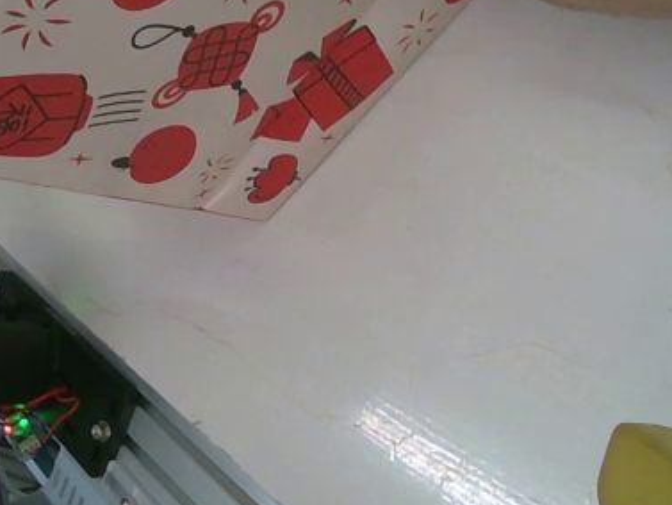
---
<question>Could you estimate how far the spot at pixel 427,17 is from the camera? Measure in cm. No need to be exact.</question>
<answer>Approximately 34 cm.</answer>
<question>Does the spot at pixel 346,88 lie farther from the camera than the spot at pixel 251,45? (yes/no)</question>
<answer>Yes.</answer>
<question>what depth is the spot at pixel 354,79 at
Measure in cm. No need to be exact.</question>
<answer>Approximately 35 cm.</answer>
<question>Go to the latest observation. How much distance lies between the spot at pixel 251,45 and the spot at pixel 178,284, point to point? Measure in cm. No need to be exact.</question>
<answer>Approximately 21 cm.</answer>
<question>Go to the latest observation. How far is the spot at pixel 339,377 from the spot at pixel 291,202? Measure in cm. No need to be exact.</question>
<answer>Approximately 10 cm.</answer>
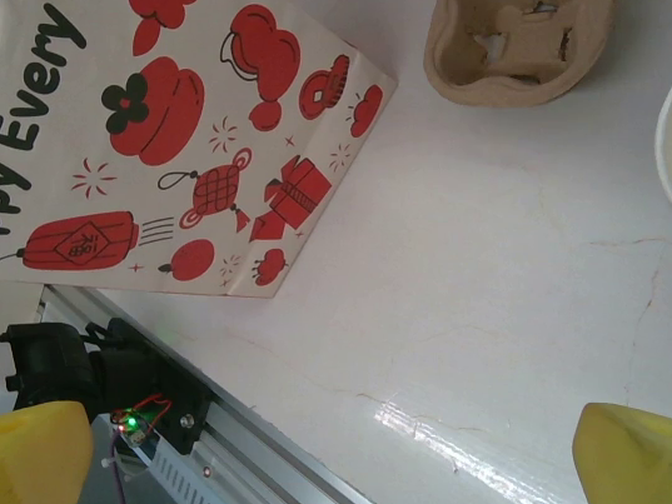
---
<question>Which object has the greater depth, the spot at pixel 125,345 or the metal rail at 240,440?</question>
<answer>The spot at pixel 125,345.</answer>
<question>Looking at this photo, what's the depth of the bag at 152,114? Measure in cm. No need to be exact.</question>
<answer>Approximately 26 cm.</answer>
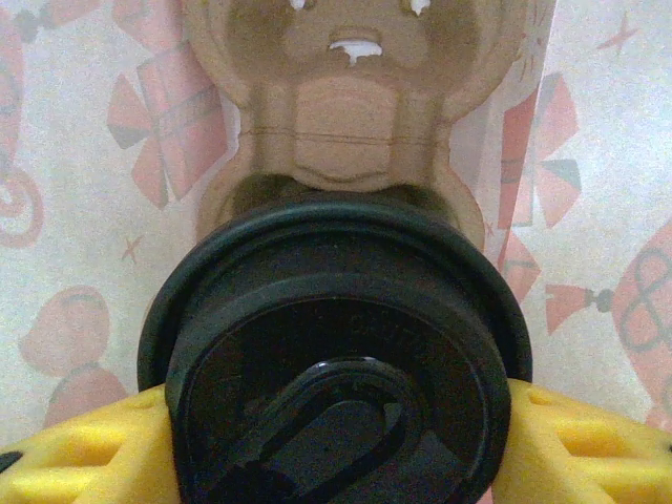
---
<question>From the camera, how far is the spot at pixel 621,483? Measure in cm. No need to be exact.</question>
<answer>Approximately 6 cm.</answer>
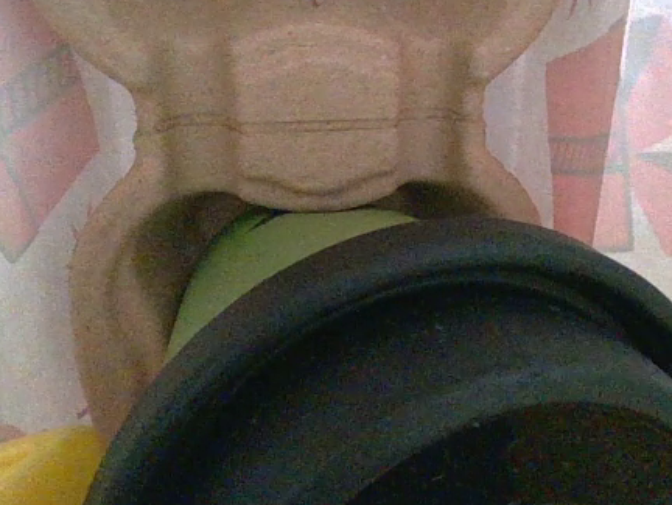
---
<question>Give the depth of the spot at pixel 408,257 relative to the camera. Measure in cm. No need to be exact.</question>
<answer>Approximately 7 cm.</answer>
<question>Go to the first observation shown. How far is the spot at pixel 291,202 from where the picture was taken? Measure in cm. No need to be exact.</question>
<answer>Approximately 40 cm.</answer>
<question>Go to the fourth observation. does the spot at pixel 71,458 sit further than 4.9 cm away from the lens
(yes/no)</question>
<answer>Yes.</answer>
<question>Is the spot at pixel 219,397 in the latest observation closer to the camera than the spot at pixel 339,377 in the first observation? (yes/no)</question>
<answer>Yes.</answer>
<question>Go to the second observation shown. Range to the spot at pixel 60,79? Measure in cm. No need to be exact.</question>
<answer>Approximately 22 cm.</answer>
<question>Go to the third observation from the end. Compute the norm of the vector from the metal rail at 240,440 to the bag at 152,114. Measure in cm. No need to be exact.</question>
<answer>Approximately 30 cm.</answer>
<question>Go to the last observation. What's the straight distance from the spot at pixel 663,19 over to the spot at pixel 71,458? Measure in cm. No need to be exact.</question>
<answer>Approximately 17 cm.</answer>
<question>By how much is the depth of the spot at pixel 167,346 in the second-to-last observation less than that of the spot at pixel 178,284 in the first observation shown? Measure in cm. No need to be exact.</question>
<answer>36 cm.</answer>
